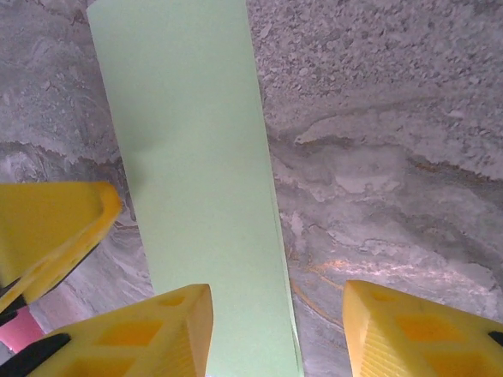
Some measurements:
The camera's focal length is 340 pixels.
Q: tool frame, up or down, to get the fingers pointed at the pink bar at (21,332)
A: The gripper should go down.
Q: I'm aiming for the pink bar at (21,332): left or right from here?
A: Easy: left.
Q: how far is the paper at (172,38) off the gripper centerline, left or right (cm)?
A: 4.5 centimetres left, approximately.
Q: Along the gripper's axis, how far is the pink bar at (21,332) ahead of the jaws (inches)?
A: Approximately 7.4 inches.
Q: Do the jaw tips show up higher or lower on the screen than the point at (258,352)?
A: The jaw tips are higher in the photo.
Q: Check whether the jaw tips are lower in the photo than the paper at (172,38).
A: Yes.
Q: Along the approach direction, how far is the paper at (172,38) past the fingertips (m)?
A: 0.085 metres forward.
